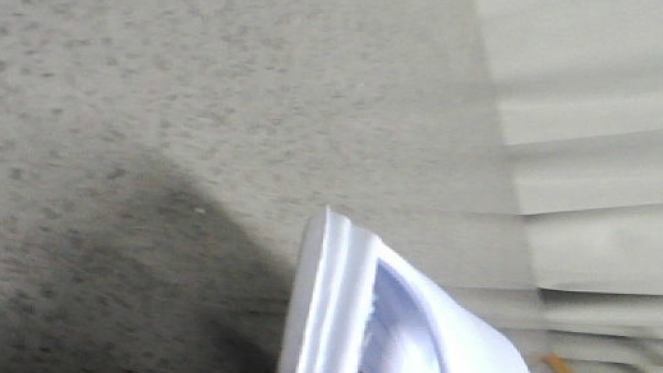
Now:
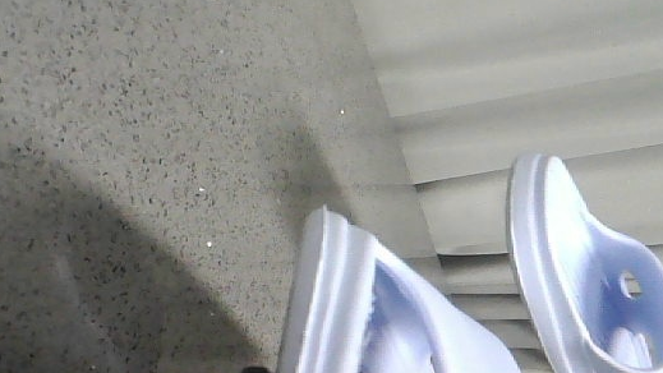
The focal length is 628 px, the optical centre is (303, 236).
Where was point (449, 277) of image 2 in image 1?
[548, 312]
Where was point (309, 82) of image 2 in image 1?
[431, 110]
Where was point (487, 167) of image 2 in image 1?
[604, 203]
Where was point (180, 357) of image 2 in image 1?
out of view
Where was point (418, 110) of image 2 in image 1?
[535, 139]
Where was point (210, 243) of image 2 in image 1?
hidden
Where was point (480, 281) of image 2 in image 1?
[582, 319]
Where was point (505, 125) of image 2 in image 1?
[629, 161]
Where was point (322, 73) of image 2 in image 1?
[444, 101]
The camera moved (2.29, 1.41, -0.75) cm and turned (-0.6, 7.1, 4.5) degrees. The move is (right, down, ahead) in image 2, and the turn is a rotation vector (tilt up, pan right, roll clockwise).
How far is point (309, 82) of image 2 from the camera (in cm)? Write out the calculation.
Match in image 1: (431, 110)
Lens distortion: small
Without the rotation = (431, 110) rotated by (0.6, -7.1, -4.5) degrees = (341, 99)
Shift in x = 341 - 309 = 32 px
Pixels from centre = 341 - 303 = 38 px
Depth = (focal length * move right - pixels from centre * move ahead) / shift = (628 * 2.29 - 38 * (-0.75)) / 32 = (1438.12 - (-28.5)) / 32 = 1466.62 / 32 = 45.8 cm
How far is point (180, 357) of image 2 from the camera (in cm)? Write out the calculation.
Match in image 1: out of view, so can't triangulate
Depth ≈ 28.7 cm
